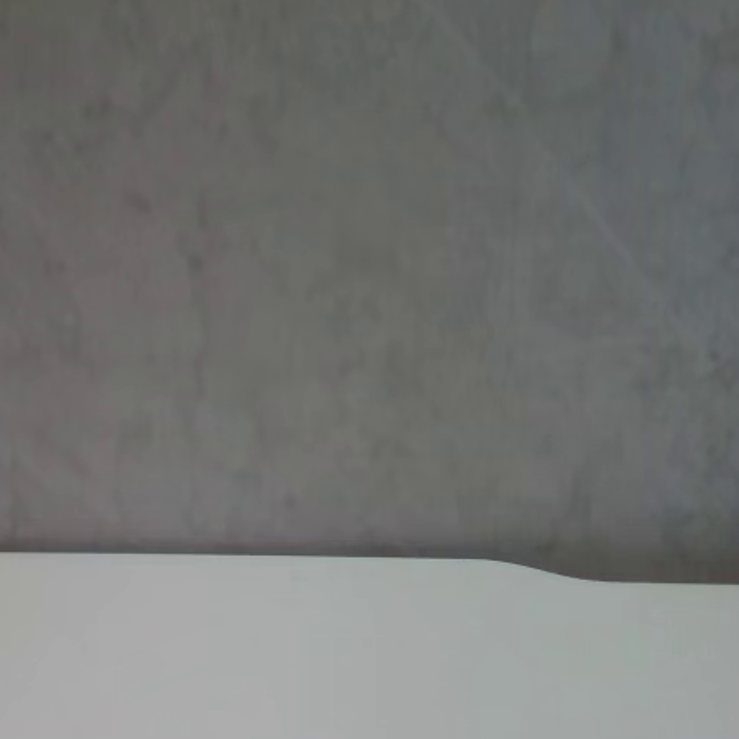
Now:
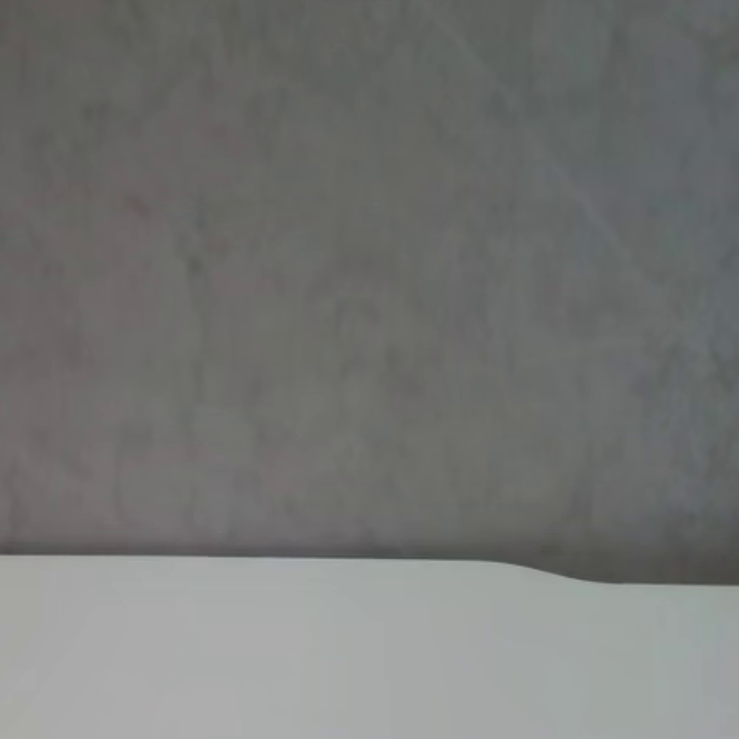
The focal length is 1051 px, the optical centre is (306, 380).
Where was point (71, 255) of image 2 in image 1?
[72, 253]
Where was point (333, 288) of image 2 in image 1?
[332, 286]
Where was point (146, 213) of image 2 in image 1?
[146, 211]
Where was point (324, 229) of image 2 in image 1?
[324, 228]
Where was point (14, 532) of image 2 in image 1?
[14, 528]
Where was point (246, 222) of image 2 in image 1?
[246, 220]
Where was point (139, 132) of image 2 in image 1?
[140, 130]
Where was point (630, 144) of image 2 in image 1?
[630, 144]
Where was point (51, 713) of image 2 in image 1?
[48, 708]
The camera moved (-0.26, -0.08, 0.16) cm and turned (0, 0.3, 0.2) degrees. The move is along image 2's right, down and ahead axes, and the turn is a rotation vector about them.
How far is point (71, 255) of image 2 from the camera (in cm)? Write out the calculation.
Match in image 1: (72, 253)
Lens distortion: small
Without the rotation = (72, 253) rotated by (0, -0.3, -0.2) degrees = (66, 254)
Disparity in x = 66 - 71 = -5 px, too small to triangulate
Depth by eye ~ 50.7 cm
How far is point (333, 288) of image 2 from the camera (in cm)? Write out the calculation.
Match in image 1: (332, 286)
Lens distortion: small
Without the rotation = (332, 286) rotated by (0, -0.3, -0.2) degrees = (326, 286)
Disparity in x = 326 - 333 = -7 px, too small to triangulate
Depth by eye ~ 50.7 cm
